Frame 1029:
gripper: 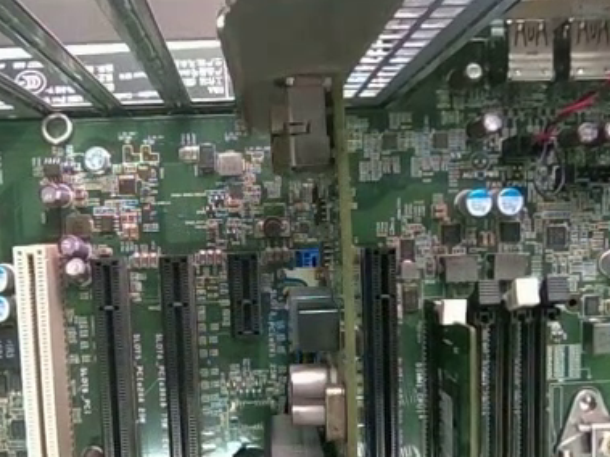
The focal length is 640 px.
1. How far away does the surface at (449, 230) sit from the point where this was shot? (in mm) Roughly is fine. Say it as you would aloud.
two hundred millimetres
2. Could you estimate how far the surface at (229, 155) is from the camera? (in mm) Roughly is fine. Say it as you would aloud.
one hundred ninety-two millimetres
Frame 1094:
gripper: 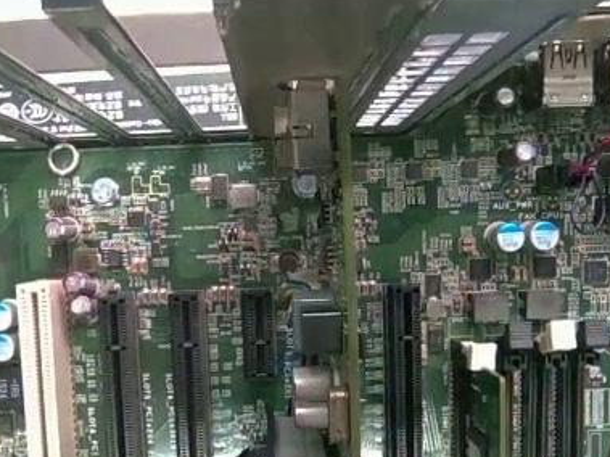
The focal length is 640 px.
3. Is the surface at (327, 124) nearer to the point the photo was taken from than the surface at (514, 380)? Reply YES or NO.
YES
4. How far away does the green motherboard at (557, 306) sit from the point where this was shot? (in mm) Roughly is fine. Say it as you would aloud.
one hundred eighty-four millimetres
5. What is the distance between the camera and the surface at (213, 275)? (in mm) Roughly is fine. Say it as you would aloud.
one hundred eighty-three millimetres
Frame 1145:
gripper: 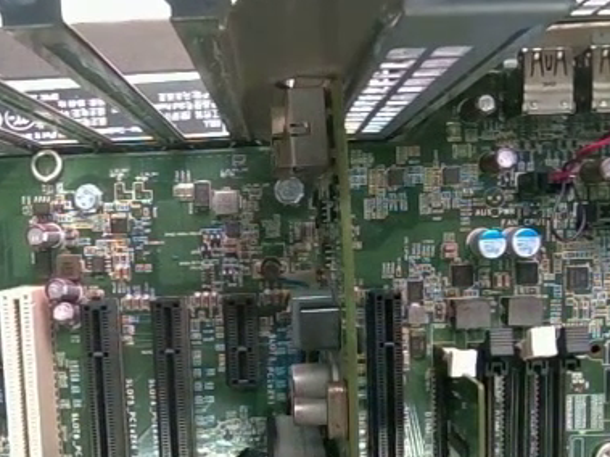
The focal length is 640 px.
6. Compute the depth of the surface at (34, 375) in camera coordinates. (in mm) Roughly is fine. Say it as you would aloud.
one hundred sixty-nine millimetres
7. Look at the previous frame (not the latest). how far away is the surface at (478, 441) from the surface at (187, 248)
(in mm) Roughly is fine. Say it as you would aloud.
ninety-seven millimetres
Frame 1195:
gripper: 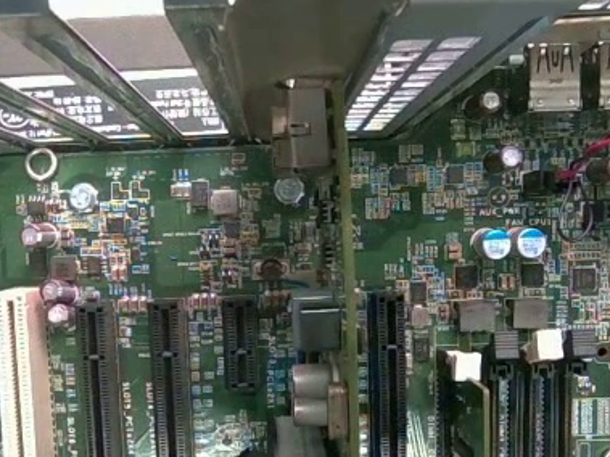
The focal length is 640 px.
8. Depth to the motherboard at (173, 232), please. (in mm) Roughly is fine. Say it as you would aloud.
one hundred seventy-nine millimetres
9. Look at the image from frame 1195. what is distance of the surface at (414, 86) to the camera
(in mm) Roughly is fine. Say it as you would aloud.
one hundred sixteen millimetres
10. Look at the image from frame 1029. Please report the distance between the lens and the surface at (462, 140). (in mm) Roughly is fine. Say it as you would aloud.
two hundred one millimetres
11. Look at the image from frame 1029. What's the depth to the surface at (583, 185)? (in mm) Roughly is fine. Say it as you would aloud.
two hundred four millimetres
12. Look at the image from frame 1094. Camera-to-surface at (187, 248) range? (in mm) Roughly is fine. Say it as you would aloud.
one hundred eighty-three millimetres
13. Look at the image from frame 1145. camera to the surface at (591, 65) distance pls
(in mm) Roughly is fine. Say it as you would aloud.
one hundred seventy-two millimetres
